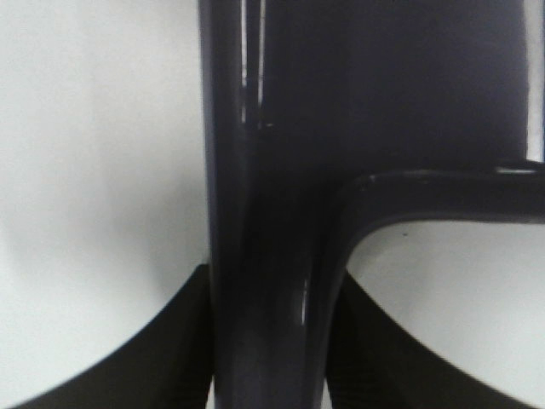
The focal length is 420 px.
If you stretched a string from the spot at (486, 393) straight to the spot at (163, 137), how long would it be in centimeters?

8.7 cm.

distance the spot at (67, 273) and the spot at (297, 231)
(in centimeters)

6.9 cm.

camera to the spot at (543, 86) distance pls
(in centimeters)

10.5 cm.

I'd like the distance from the camera to the spot at (486, 393). (in centimeters)

6.4 cm.

Calculate the distance from the spot at (326, 368) to the spot at (543, 86). (in centimeters)

9.0 cm.

depth from camera for the spot at (501, 149)
(in centimeters)

11.2 cm.

Distance of the spot at (67, 273) from the lens in centimeters?

12.5 cm.

